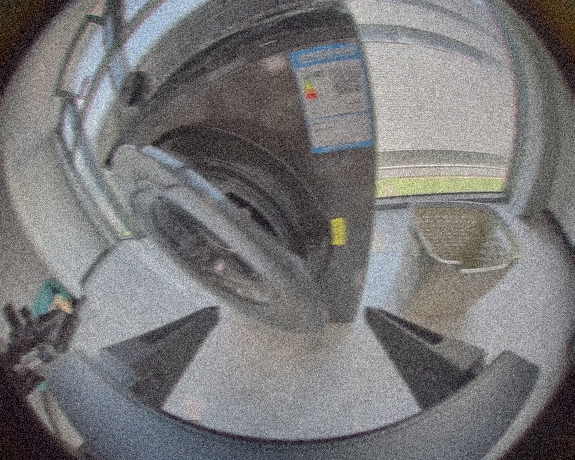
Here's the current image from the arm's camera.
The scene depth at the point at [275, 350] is 0.504 meters.
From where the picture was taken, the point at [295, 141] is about 0.159 meters away.
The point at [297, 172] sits 0.186 meters from the camera.
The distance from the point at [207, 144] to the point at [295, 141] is 0.122 meters.
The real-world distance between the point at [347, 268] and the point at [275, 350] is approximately 0.479 meters.
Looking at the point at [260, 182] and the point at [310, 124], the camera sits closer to the point at [310, 124].
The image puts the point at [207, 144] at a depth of 0.181 meters.
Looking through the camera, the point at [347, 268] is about 0.286 meters away.
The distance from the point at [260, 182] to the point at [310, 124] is 0.102 meters.
